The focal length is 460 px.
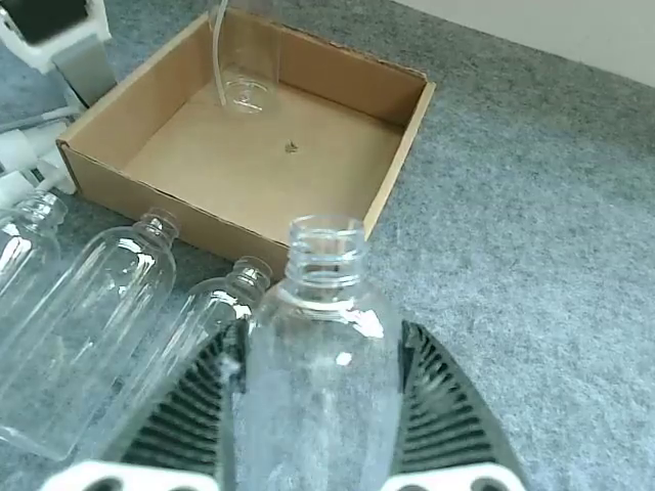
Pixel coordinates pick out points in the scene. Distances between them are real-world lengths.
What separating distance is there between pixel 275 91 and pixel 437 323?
19.4cm

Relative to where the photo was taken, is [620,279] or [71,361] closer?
[71,361]

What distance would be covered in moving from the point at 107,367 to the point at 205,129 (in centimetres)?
15.5

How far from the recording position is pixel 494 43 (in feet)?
1.330

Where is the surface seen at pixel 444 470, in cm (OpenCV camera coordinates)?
(1.8, 3.8, 7.9)

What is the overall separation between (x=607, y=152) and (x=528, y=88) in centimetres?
8.0

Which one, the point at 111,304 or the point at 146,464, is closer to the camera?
the point at 146,464

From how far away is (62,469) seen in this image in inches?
7.03

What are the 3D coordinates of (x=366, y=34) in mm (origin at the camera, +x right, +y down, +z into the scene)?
(23, -175, 383)

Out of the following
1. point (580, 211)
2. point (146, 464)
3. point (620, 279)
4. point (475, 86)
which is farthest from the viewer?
point (475, 86)

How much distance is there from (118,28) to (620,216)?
1.233ft

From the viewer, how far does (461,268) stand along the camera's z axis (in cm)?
26.3

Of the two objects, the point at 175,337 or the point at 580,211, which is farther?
the point at 580,211

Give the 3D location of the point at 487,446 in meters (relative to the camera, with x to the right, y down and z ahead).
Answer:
(0.026, 0.035, 0.081)

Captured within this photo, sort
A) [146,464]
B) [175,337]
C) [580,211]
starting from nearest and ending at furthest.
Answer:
[146,464] → [175,337] → [580,211]

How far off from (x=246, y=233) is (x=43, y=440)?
0.379 feet

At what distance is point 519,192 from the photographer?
1.002ft

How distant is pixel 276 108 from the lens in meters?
0.312

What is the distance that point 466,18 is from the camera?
410 mm

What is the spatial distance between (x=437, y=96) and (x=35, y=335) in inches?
11.69

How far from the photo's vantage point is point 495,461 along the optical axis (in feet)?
0.258

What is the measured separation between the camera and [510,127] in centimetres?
34.3

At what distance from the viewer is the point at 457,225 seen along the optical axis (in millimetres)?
281
